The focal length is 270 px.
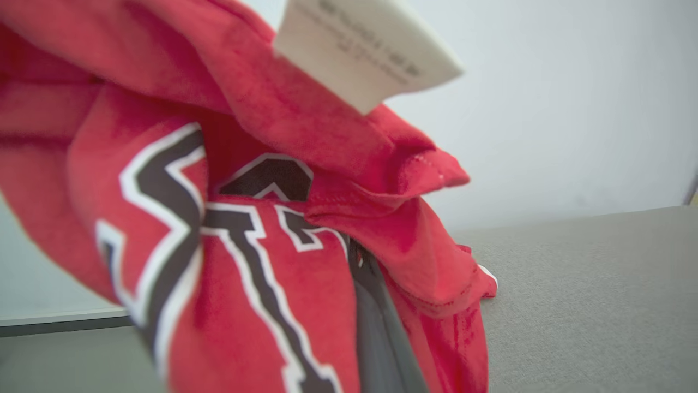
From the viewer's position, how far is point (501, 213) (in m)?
0.77

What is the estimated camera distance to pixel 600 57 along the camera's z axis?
626 millimetres

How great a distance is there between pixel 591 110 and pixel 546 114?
0.452ft

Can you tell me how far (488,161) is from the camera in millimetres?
704

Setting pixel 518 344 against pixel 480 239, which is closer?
pixel 518 344

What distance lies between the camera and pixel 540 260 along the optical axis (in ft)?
1.29

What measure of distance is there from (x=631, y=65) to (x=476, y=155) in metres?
0.47

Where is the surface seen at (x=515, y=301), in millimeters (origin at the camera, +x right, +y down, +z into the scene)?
(207, 103, 324)

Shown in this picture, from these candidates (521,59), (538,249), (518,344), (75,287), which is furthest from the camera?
(75,287)

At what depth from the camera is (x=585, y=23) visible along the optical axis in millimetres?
593

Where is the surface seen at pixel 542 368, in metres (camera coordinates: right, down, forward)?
(0.187, 0.144, 0.246)

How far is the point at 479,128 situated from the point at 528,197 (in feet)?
0.88

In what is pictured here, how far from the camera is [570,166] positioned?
73.1cm

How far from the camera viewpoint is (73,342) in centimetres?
74.7

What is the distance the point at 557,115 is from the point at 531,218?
0.939 ft

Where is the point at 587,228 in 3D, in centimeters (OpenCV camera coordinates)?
(43.6, 2.0, 46.7)

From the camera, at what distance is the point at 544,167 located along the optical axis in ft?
2.38

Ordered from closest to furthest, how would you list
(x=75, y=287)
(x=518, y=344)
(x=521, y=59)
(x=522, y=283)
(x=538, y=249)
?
1. (x=518, y=344)
2. (x=522, y=283)
3. (x=538, y=249)
4. (x=521, y=59)
5. (x=75, y=287)

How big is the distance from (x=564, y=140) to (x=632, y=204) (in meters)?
0.37

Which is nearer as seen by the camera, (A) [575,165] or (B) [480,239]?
(B) [480,239]

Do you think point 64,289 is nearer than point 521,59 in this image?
No

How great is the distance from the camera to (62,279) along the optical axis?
2.273ft

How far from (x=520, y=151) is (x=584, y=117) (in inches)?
7.56
